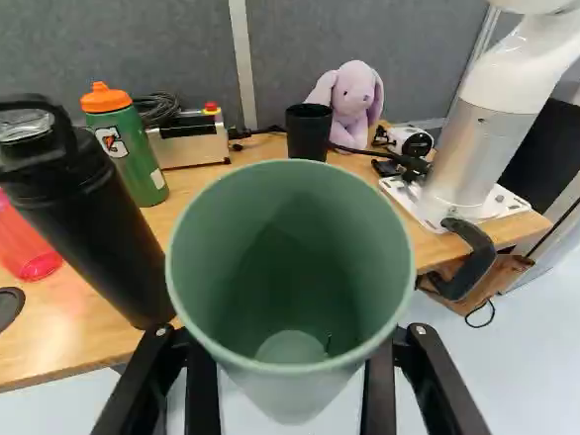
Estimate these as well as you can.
Question: Give a pixel on a purple plush rabbit, and its distance along the optical axis in centimetres. Return JSON.
Answer: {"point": [353, 99], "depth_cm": 57.1}

Question: Hey, which is nearer the camera, the point at <417, 228> or the point at <297, 176>? Return JSON.
Answer: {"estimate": "point at <297, 176>"}

Question: Compared with the point at <457, 22>, is the green cup located at <290, 262> closer to the camera? Return JSON.
Answer: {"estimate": true}

Question: distance camera the black cup located at <310, 132>
I need it in centimetres. Return JSON.
Answer: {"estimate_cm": 41.0}

